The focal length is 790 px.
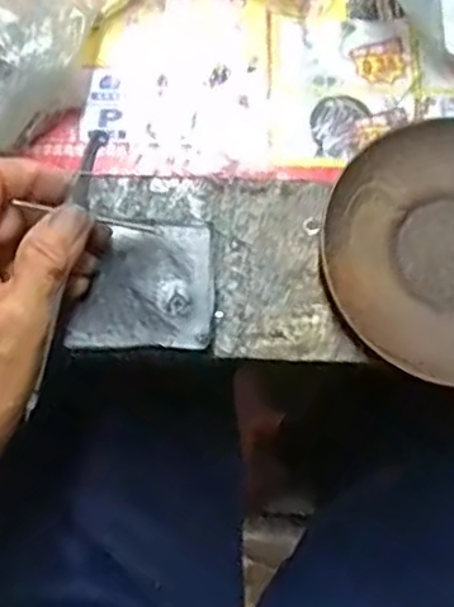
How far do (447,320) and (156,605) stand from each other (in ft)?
0.773

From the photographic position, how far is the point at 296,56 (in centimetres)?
37.7

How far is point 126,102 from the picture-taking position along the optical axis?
37.0cm

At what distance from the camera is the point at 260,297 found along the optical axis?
0.358 metres

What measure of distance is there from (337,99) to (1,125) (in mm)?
157

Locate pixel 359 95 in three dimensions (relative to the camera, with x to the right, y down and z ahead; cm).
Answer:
(6.3, -9.9, 37.5)

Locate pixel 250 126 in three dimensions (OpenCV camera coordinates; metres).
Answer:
(0.011, -0.084, 0.372)

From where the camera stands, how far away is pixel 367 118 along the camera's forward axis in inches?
14.71

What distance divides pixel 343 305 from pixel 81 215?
0.396ft

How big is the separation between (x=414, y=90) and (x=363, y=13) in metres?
0.047

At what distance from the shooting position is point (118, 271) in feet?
1.129

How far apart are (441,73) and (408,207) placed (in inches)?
2.78

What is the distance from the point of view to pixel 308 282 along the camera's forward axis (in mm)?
361

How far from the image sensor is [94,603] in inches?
17.10

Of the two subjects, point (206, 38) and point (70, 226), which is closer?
point (70, 226)

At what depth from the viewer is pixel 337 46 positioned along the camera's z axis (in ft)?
1.246

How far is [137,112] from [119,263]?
0.078m

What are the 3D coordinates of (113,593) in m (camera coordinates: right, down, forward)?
(-0.062, 0.157, 0.444)

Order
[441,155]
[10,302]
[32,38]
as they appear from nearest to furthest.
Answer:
[10,302], [32,38], [441,155]

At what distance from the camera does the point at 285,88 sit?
375 millimetres

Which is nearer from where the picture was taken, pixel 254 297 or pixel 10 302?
pixel 10 302

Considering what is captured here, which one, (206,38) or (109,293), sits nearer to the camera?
(109,293)

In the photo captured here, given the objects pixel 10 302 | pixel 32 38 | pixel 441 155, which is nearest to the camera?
pixel 10 302
